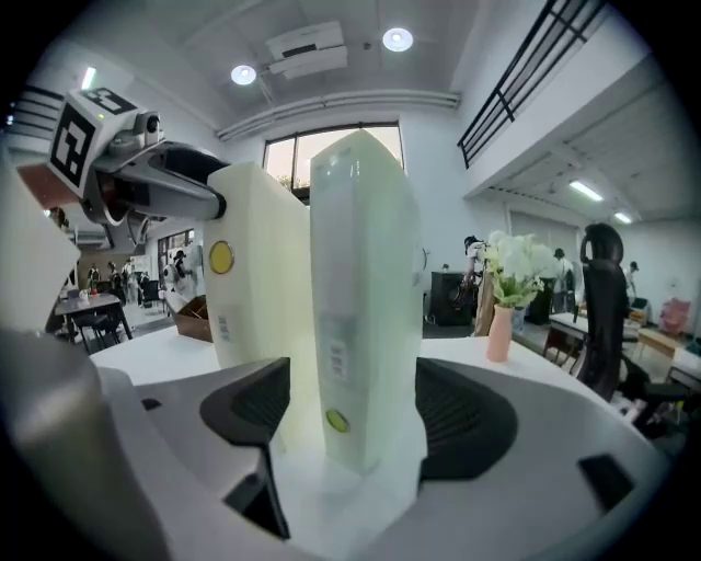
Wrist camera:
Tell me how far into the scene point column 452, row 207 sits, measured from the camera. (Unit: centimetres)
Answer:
Seen from the camera, point column 452, row 207 lies at a depth of 280.6 centimetres.
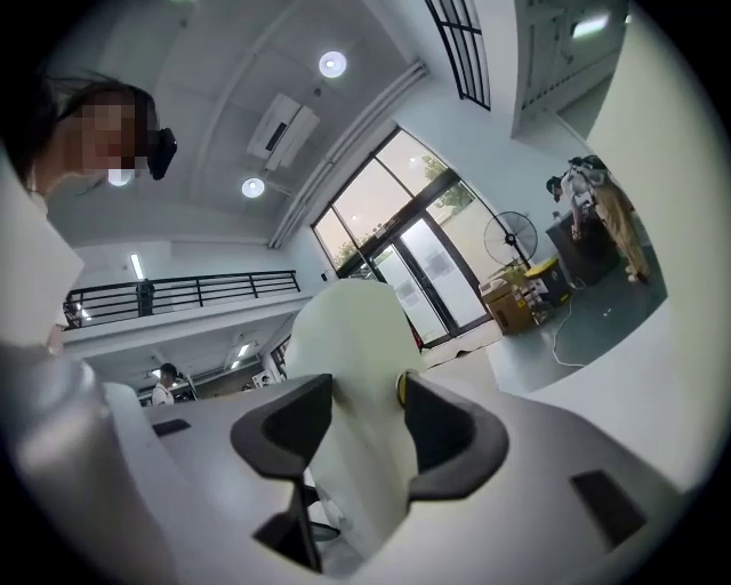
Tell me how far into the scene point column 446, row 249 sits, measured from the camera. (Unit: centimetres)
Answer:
Seen from the camera, point column 446, row 249 lies at a depth of 294.9 centimetres.
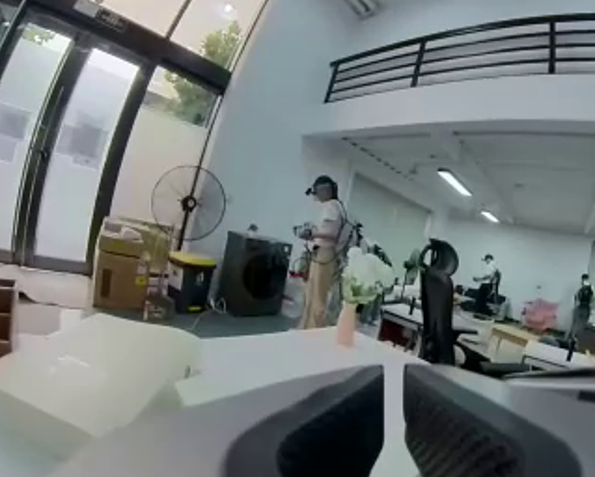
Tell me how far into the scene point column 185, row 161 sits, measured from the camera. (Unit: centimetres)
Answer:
Seen from the camera, point column 185, row 161 lies at a depth of 341.5 centimetres.
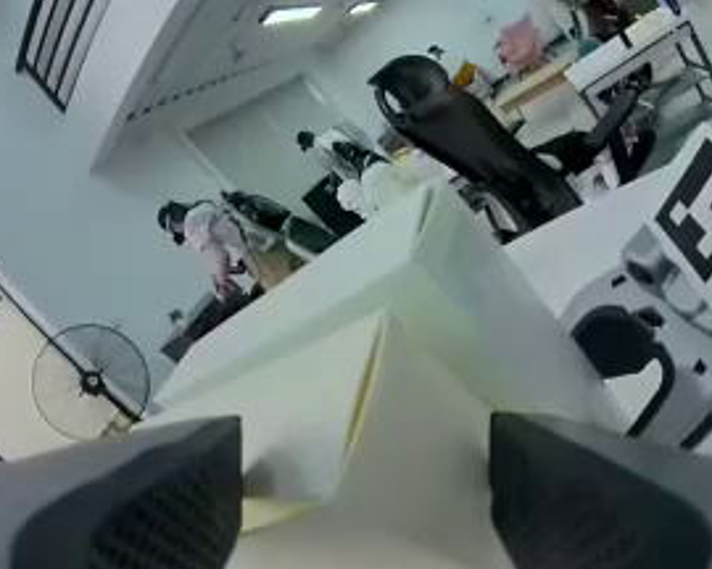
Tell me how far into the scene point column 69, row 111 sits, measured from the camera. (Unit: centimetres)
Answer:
Seen from the camera, point column 69, row 111 lies at a depth of 264.6 centimetres.
